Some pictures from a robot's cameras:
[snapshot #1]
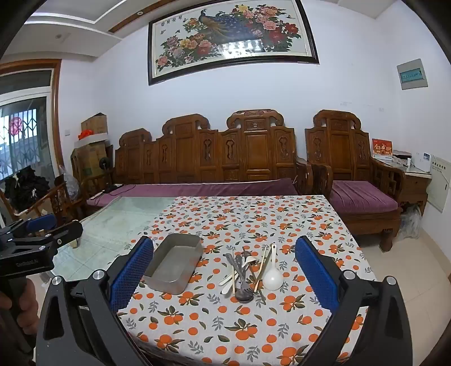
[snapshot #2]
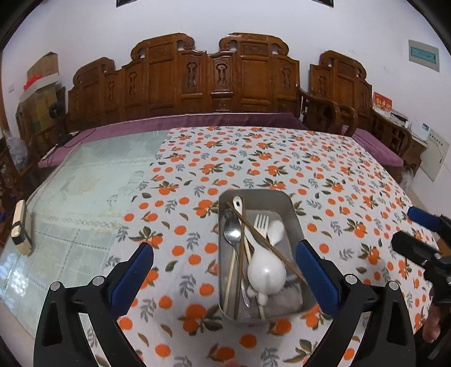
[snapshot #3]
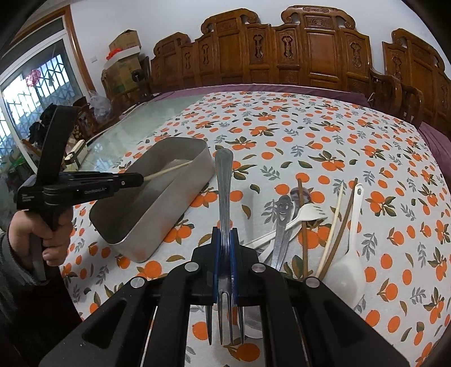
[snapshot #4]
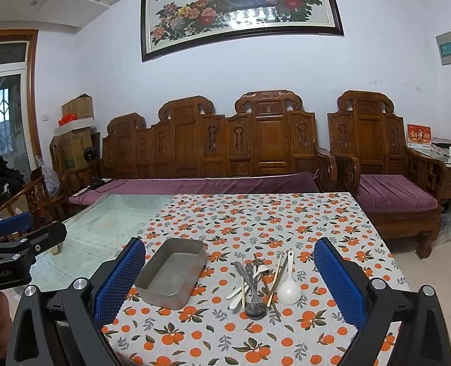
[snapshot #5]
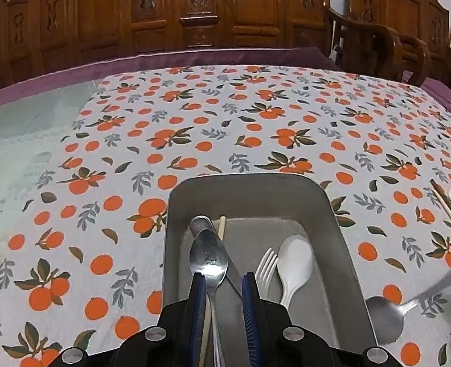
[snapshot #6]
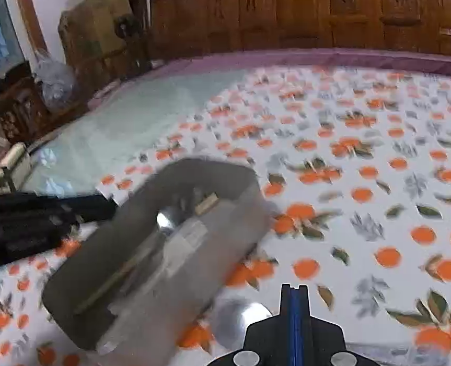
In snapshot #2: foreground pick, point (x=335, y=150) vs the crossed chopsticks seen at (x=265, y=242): crossed chopsticks seen at (x=265, y=242)
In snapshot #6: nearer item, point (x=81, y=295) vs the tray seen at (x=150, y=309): tray seen at (x=150, y=309)
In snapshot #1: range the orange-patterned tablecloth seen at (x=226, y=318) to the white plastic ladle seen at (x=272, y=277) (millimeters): 155
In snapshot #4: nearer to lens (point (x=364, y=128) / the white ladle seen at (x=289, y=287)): white ladle seen at (x=289, y=287)
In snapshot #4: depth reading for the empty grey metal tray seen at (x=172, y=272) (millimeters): 504
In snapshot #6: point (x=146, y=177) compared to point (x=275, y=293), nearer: point (x=275, y=293)
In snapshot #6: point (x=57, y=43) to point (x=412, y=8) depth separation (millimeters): 996
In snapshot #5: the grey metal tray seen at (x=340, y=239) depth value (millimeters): 179
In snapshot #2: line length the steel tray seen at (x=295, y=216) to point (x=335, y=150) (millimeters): 465
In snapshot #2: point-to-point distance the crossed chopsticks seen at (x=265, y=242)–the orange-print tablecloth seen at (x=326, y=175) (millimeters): 310
